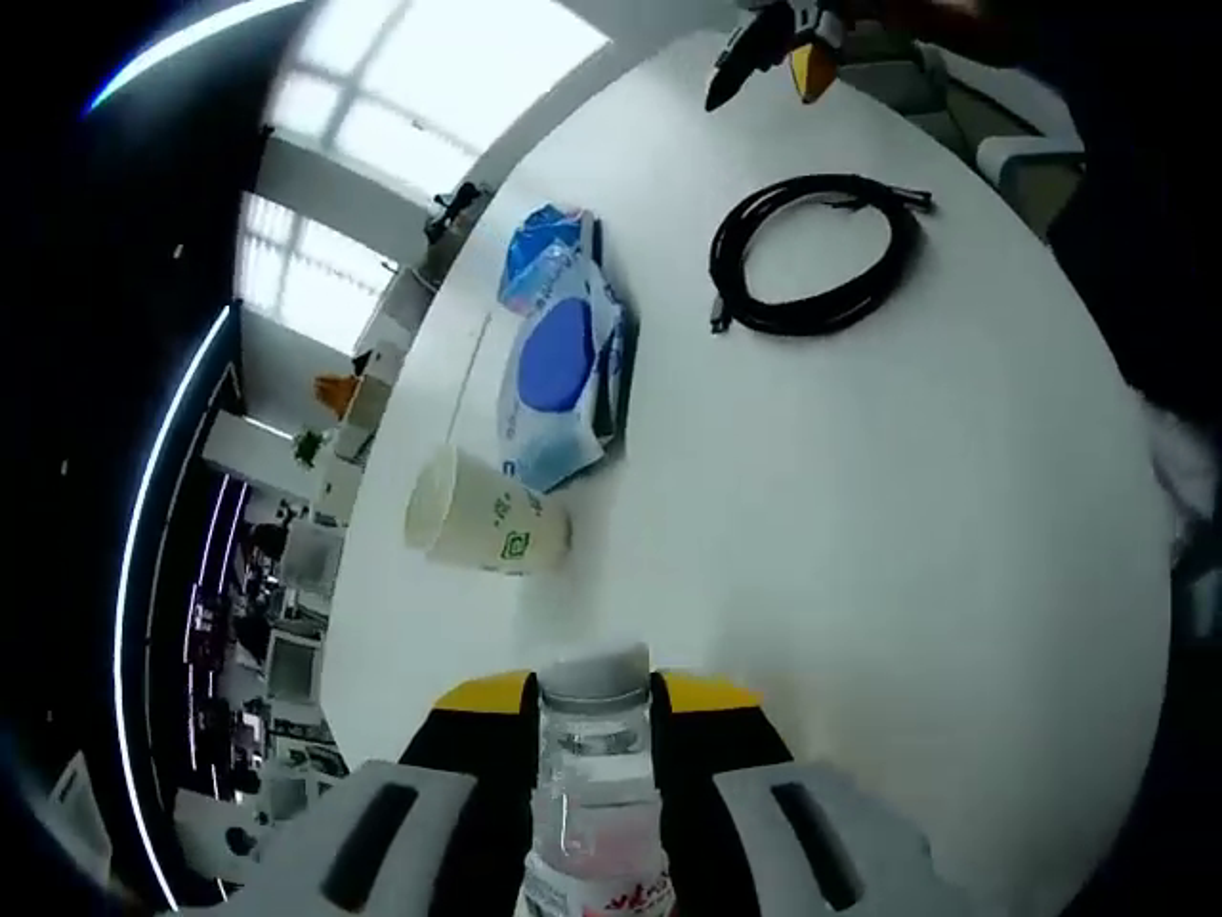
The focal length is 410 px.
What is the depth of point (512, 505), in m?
0.216
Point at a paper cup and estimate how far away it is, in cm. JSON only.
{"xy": [472, 516], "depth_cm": 19.5}
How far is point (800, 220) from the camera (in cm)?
19.4
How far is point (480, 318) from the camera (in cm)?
58.9
